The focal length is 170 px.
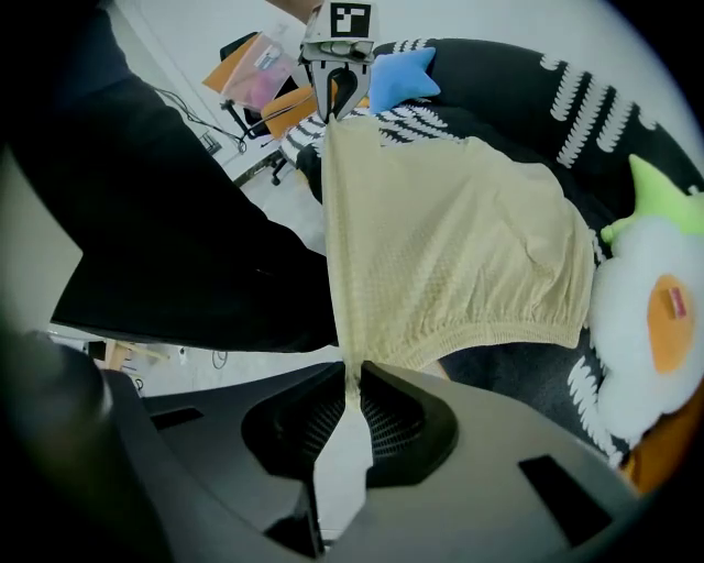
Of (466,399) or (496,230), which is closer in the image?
(466,399)

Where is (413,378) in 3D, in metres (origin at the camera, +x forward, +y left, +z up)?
(0.073, -0.030, -0.050)

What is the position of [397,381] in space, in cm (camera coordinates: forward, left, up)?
(7.3, -2.2, -5.0)

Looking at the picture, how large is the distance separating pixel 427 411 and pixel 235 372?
97.5 cm

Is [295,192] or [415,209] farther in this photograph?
[295,192]

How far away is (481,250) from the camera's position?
0.534ft

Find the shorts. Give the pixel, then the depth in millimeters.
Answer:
[451, 242], 168 millimeters

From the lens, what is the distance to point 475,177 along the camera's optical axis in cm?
20.2

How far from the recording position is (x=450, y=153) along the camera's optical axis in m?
0.226

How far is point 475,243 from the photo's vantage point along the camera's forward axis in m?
0.166

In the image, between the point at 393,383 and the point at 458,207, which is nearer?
the point at 393,383

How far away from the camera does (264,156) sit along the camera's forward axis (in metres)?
1.233

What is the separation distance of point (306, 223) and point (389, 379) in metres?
0.907

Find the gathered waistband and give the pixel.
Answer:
[353, 378]

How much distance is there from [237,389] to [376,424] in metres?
0.082

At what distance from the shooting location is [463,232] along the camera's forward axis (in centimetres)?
17.2

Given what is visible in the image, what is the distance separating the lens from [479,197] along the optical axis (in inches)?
7.53

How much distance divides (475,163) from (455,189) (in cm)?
9.5

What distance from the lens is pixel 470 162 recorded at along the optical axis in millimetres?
213
